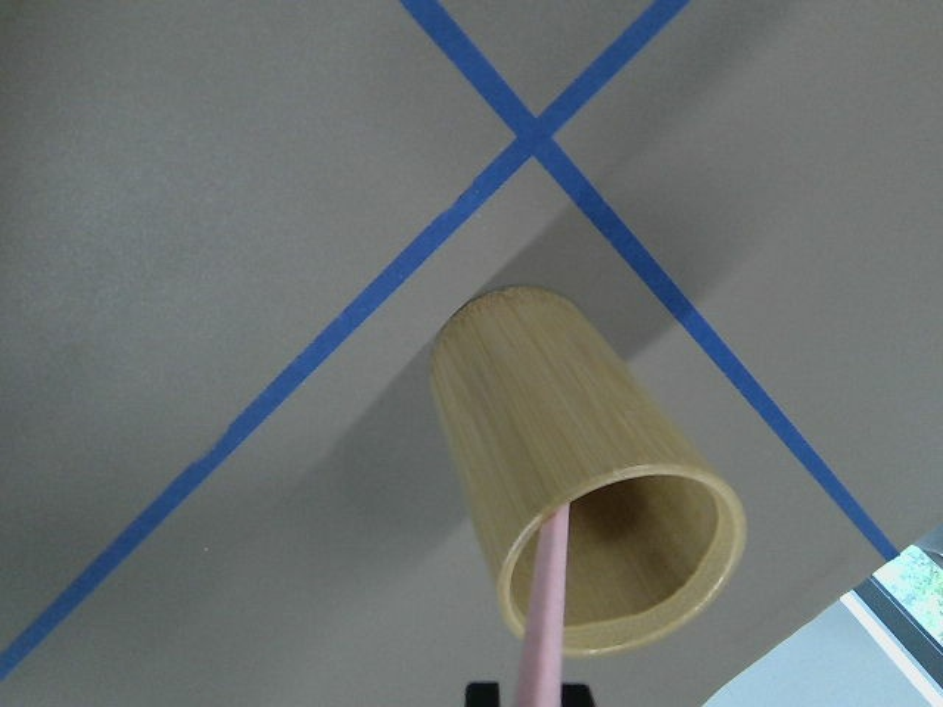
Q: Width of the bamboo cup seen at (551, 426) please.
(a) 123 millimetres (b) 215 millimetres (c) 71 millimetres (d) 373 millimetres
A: c
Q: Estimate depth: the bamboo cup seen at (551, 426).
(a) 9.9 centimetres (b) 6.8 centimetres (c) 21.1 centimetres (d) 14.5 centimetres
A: c
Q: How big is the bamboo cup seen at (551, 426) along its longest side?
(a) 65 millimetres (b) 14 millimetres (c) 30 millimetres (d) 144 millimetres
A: d
